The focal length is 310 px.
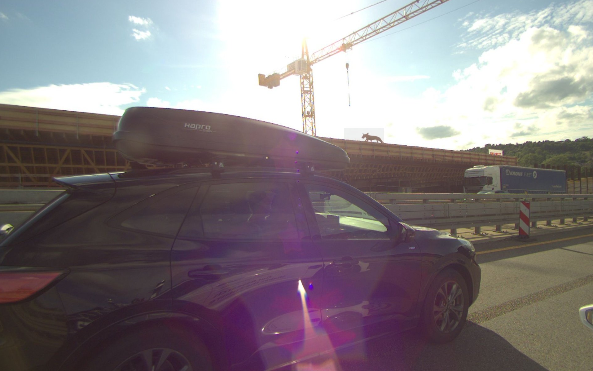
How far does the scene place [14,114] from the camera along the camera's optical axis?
16.4 metres

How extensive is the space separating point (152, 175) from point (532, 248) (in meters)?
9.18

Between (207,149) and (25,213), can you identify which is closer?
(25,213)

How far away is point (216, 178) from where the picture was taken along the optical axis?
2163mm

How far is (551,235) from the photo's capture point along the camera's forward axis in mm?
9837

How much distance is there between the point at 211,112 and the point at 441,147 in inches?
1463

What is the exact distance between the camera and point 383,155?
1207 inches

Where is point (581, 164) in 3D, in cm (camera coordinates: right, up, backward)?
(5425, 382, -5765)

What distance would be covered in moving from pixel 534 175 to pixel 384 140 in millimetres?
18657

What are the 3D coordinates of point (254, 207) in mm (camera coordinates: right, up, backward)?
(-297, -151, -2151)

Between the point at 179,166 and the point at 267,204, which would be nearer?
the point at 179,166

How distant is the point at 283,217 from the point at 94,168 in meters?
1.39

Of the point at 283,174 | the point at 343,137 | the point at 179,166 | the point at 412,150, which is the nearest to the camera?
the point at 179,166

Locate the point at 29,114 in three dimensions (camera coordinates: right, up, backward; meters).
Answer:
(-14.46, 3.67, -16.64)

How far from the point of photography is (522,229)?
31.4 feet

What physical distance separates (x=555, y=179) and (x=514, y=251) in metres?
38.7

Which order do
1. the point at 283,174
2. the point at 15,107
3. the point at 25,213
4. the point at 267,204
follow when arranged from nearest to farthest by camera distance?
the point at 25,213
the point at 267,204
the point at 283,174
the point at 15,107

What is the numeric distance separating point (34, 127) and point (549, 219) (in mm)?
26370

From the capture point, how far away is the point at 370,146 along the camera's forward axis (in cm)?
2925

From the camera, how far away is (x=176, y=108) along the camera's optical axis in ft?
7.19

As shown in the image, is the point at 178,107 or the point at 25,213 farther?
the point at 178,107

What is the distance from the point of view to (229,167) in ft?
7.43

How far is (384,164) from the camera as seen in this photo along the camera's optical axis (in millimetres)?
35899
